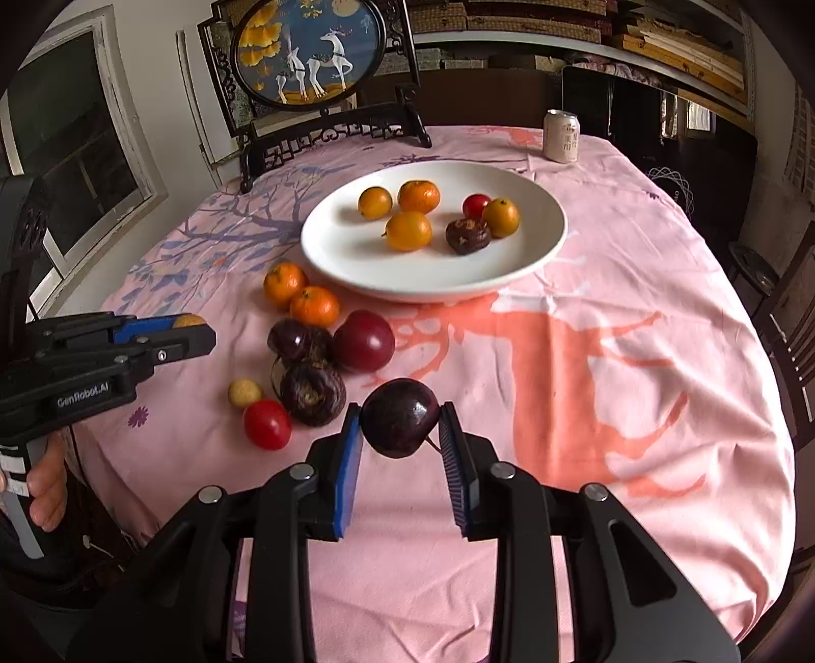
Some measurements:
If the arm swaps the places of the plum at <400, 413> and the red cherry tomato at <267, 424>, which way does the red cherry tomato at <267, 424> travel in the image, left or right?
Right
Which is horizontally closer to the left edge of the image, the plum at <400, 413> or the red cherry tomato at <267, 424>?
The red cherry tomato
Suppose the robot's fingers can barely span the plum at <400, 413>. Would they span the drink can at <561, 127>?
No
Should a person facing the camera turn right to look at the drink can at <561, 127>?
No
If your backpack had only a little room left, which would be harder to squeeze in: the red cherry tomato at <267, 424> or the drink can at <561, 127>?
The drink can
